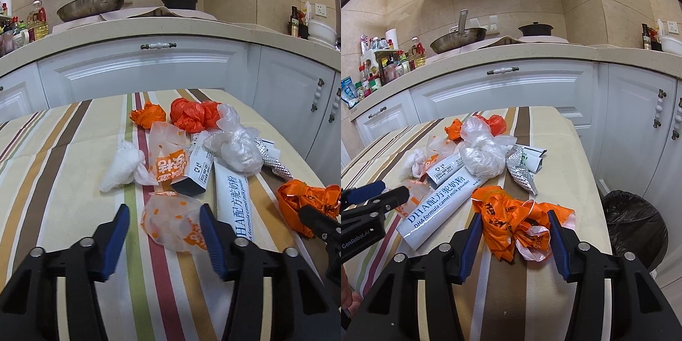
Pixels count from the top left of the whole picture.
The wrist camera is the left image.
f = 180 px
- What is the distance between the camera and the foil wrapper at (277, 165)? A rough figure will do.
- around 7 in
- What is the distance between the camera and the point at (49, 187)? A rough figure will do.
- around 7 in
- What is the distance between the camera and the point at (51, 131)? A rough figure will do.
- around 12 in
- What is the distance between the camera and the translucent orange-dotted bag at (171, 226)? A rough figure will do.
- around 5 in
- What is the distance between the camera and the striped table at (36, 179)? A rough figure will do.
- around 8 in
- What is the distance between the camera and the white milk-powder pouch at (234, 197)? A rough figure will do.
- around 6 in
